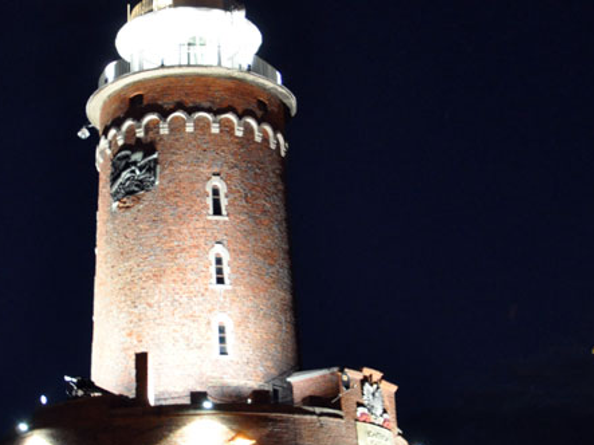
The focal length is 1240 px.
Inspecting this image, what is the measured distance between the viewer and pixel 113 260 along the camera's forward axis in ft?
121

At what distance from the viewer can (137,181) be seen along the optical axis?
37120 millimetres

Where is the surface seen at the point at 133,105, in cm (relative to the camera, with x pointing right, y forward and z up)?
(-513, 3848, 368)

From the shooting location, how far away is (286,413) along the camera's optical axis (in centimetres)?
3243

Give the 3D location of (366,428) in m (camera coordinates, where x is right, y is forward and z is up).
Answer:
(1.90, 34.15, -5.66)

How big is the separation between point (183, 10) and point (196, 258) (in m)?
8.72

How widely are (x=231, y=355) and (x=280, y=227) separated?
4917 mm

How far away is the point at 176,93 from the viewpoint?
38134mm

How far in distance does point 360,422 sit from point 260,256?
20.1 ft

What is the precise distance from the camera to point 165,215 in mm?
36525

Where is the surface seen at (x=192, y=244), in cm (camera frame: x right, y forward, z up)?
(-307, 3615, -65)

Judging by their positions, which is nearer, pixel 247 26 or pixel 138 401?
pixel 138 401

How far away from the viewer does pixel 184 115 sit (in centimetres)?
3774

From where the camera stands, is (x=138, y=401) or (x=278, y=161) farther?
(x=278, y=161)

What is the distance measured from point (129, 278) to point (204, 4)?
9862mm

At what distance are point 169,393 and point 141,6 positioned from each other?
1378cm

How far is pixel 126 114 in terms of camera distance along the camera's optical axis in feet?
126

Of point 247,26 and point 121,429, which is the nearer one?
point 121,429

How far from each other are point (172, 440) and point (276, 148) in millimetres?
11305

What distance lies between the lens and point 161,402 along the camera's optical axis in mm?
34477

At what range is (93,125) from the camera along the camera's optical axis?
40962 millimetres
